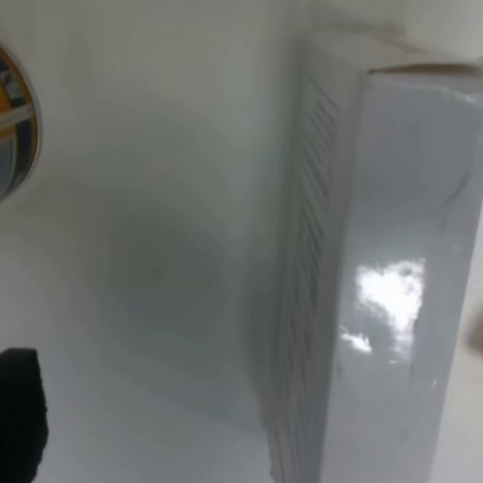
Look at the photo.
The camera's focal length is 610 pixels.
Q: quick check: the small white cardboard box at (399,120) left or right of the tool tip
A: right
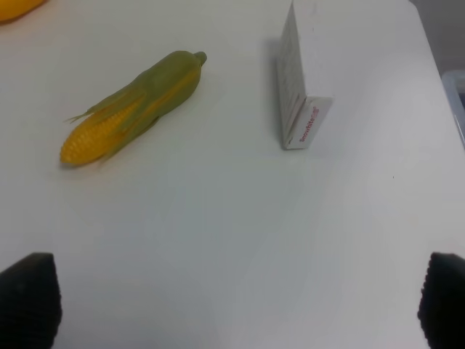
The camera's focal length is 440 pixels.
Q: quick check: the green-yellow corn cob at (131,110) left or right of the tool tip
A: left
